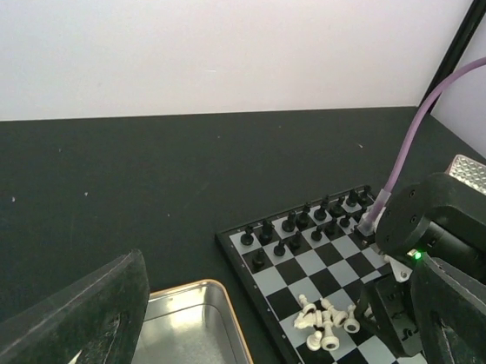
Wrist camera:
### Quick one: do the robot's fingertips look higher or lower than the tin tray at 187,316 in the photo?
The robot's fingertips are higher in the photo.

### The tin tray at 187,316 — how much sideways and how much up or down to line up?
That's 105 mm to the left and 247 mm down.

